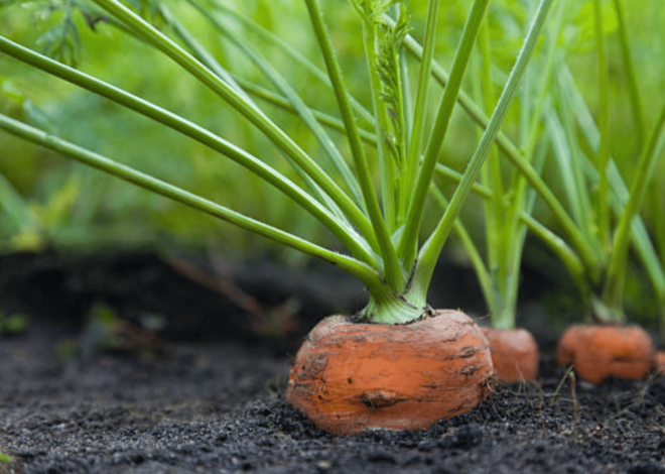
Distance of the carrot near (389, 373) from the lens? 197 mm from the camera.
